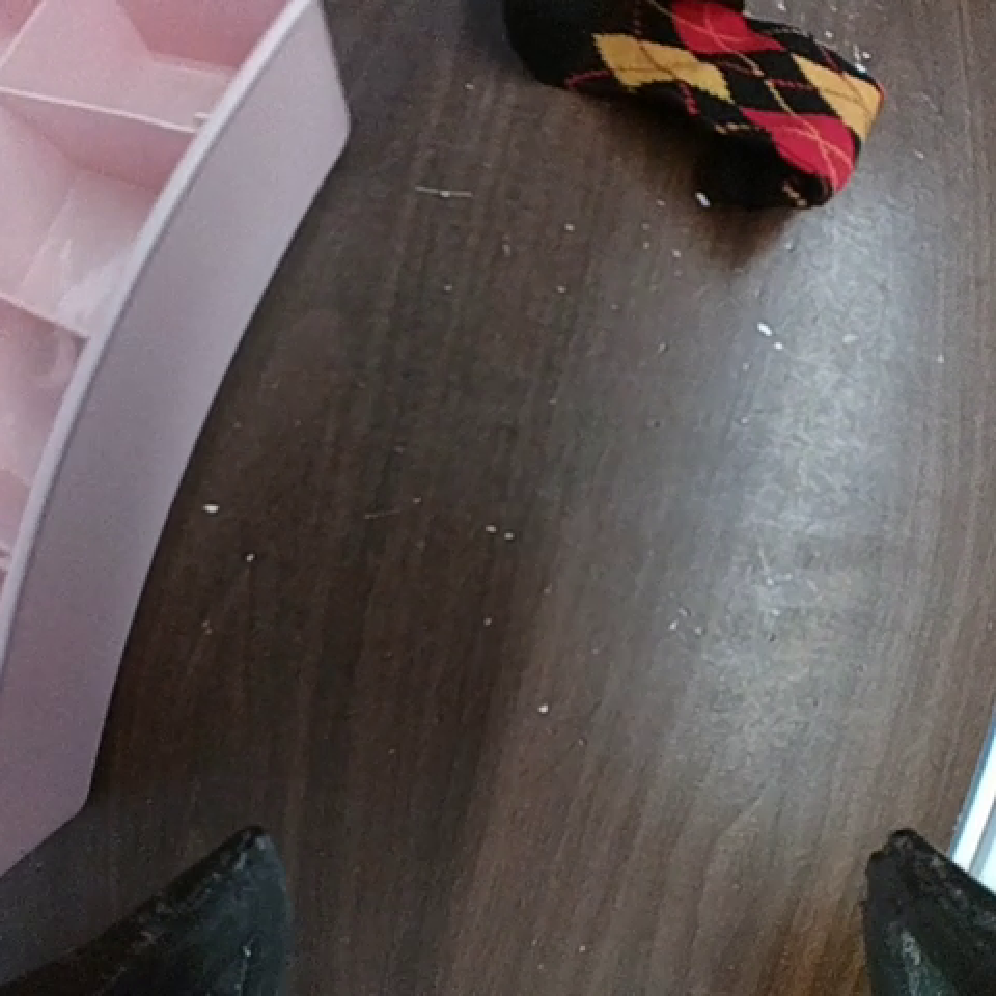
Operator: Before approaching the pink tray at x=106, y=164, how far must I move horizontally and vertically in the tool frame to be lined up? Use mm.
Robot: 168 to the left, 124 up
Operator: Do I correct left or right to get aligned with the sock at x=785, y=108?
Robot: right
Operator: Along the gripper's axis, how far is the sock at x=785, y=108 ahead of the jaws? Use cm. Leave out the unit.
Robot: 17.3
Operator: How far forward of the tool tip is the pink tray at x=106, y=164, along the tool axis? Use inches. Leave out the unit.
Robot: 6.3
